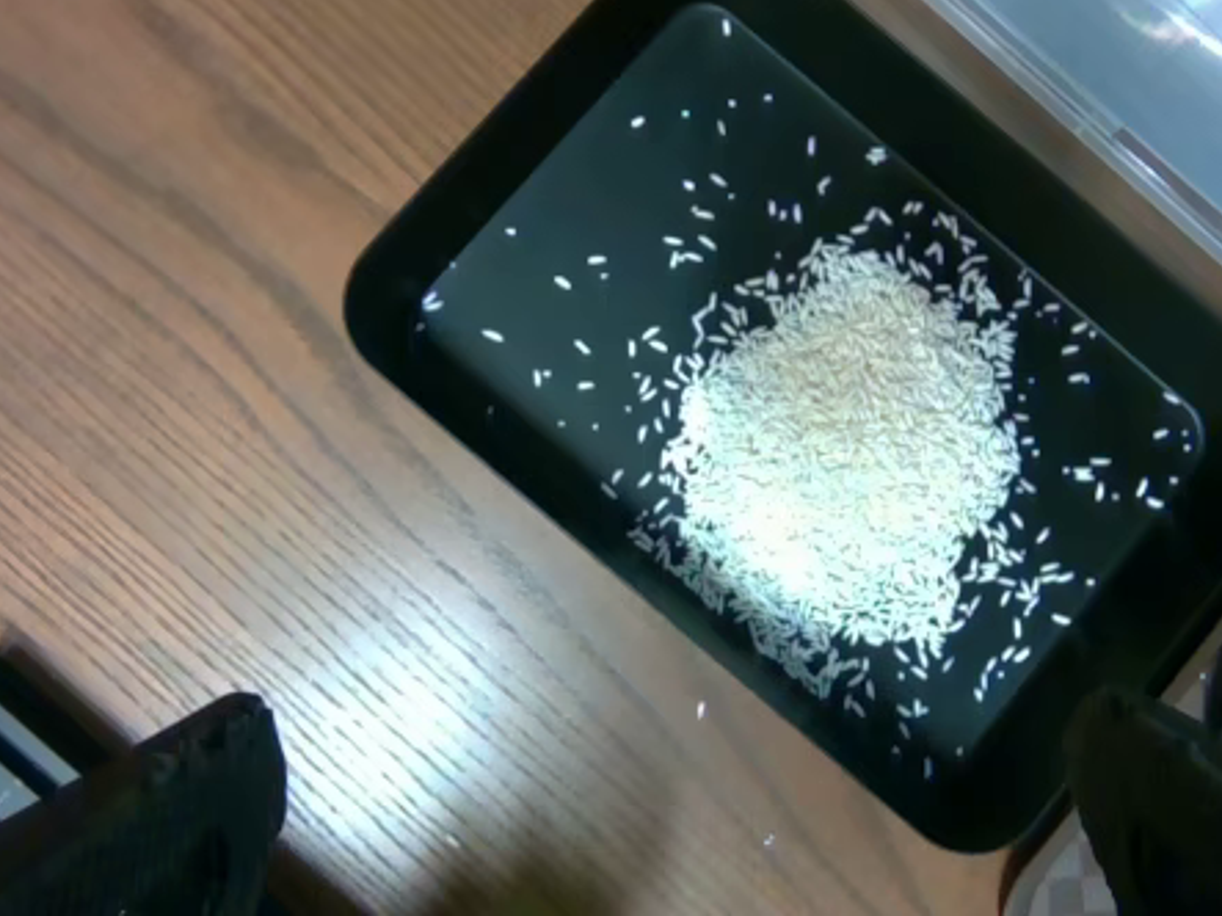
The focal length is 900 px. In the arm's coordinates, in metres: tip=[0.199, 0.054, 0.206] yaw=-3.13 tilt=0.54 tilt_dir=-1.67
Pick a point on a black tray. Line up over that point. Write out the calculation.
Black tray: at (655, 56)
Spot straight below the gripper: (627, 568)
Error right in the picture ≈ 0.007 m
Error up in the picture ≈ 0.182 m
Picture right, in the arm's axes = (cos(yaw), sin(yaw)) = (cos(-3.13), sin(-3.13)) = (-1.000, -0.012)
Picture up, in the arm's axes = (-sin(yaw), cos(yaw)) = (0.012, -1.000)
Move = error right * picture right + error up * picture up = 0.007 * (-1.000, -0.012) + 0.182 * (0.012, -1.000) = (-0.005, -0.182) m
New position = tip + move = (0.199, 0.054) + (-0.005, -0.182) = (0.194, -0.128) m
Length of the move = sqrt((-0.005)^2 + (-0.182)^2) = 0.182 m
Lined up to begin with (within 0.02 m)? 0.182 >= 0.02, so no
